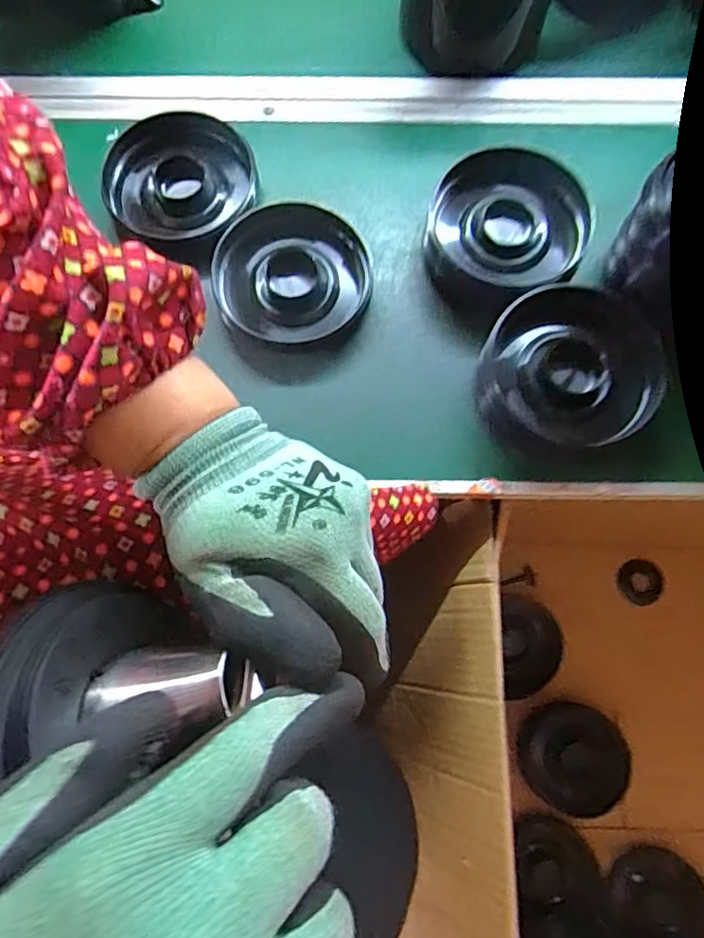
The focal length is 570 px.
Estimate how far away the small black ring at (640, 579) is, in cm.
78.9
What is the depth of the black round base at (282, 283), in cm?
45.5
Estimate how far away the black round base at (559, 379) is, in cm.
42.0
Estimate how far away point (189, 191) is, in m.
0.460
